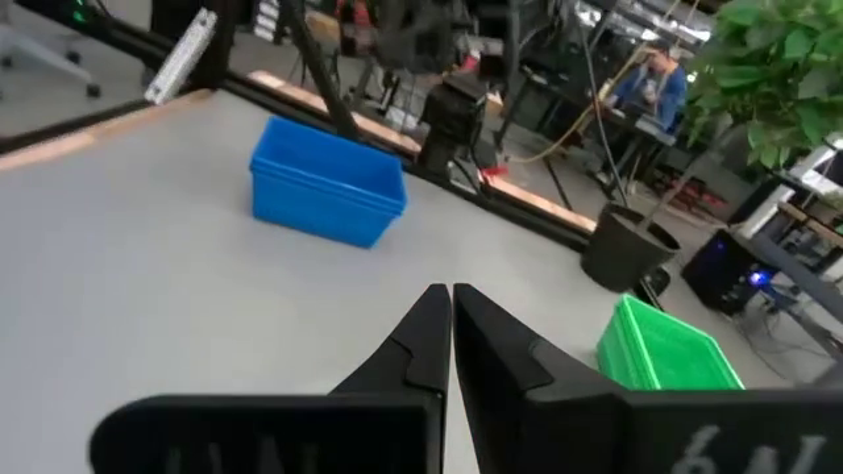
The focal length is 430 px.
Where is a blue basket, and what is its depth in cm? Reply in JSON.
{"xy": [329, 191], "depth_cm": 40.8}
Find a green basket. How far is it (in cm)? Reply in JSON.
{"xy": [668, 353], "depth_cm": 46.7}
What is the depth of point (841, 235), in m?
2.76
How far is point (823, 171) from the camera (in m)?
3.23
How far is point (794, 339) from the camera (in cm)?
309.8
